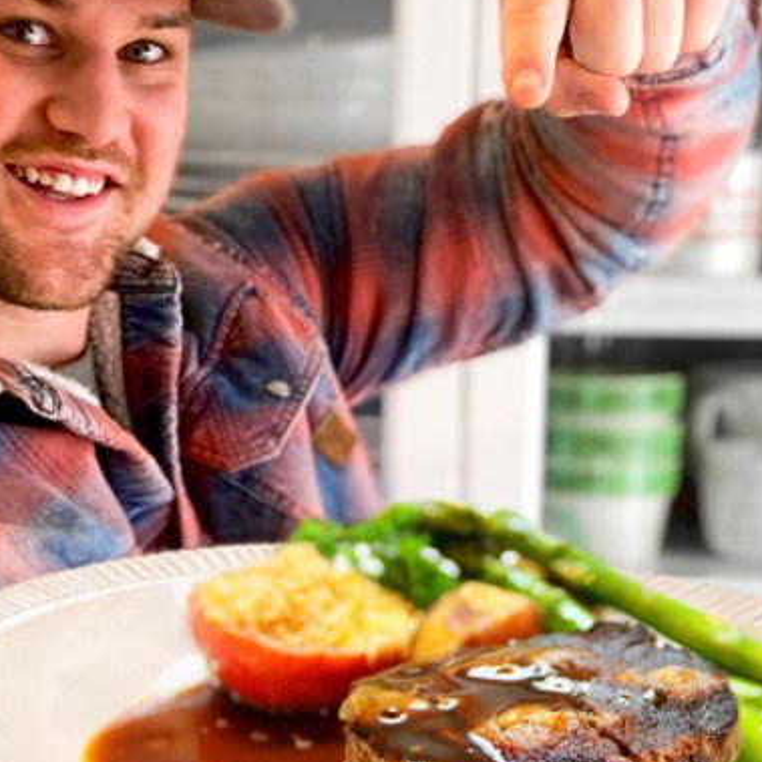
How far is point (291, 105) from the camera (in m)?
1.07
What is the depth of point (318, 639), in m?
0.60
